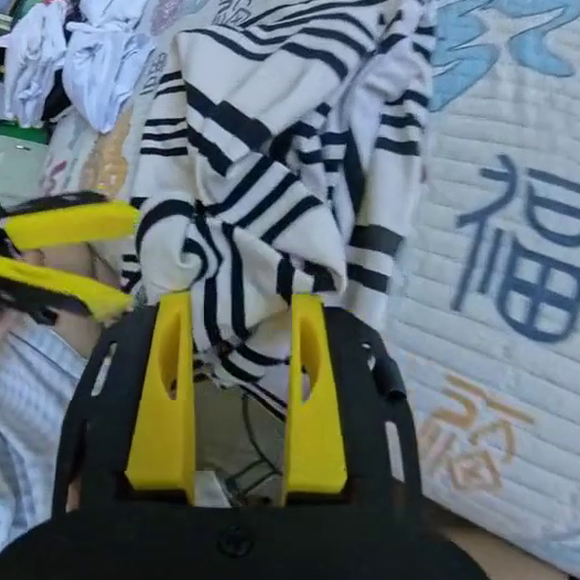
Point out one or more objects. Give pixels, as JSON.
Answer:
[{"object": "shirt", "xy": [283, 140]}]

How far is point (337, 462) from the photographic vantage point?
6.3cm

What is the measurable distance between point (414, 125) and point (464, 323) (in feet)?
0.342

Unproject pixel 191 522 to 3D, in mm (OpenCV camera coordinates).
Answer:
(-16, 41, 44)

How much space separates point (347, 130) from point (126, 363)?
6.18 inches

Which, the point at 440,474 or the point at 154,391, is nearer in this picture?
the point at 154,391

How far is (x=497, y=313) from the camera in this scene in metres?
0.133

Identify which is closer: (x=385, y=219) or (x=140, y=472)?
(x=140, y=472)

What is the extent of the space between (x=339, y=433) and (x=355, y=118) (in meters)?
0.155

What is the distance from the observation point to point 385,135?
15.6 cm

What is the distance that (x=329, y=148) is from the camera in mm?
161

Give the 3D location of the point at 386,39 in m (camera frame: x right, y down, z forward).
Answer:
(0.059, -0.139, 0.139)

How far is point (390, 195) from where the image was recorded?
15.6cm

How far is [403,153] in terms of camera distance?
152 millimetres

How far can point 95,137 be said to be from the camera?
1.326ft

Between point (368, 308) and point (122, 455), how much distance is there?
13.4cm

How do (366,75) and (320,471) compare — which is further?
(366,75)

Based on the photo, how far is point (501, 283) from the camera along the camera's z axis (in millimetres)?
133
